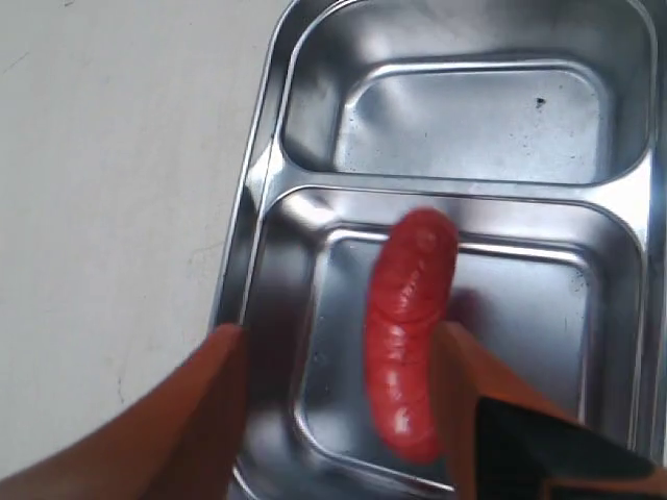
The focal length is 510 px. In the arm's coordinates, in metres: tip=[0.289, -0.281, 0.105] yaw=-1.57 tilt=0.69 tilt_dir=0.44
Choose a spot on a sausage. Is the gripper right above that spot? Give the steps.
Sausage: pixel (409, 330)
Where the gripper would land: (394, 362)
Offset right in the picture ≈ 0.006 m
Offset up in the picture ≈ 0.011 m
Picture right, in the arm's axes = (cos(yaw), sin(yaw)) = (cos(-1.57), sin(-1.57)) = (0.001, -1.000)
Picture up, in the arm's axes = (-sin(yaw), cos(yaw)) = (1.000, 0.001)
Move = offset right × picture right + offset up × picture up = 0.006 × (0.001, -1.000) + 0.011 × (1.000, 0.001) = (0.011, -0.006) m
Goal = tip + move = (0.289, -0.281) + (0.011, -0.006) = (0.300, -0.287) m
Distance to move = √(0.011² + (-0.006)²) = 0.013 m
Lined up (within 0.02 m)? 0.013 < 0.02, so yes
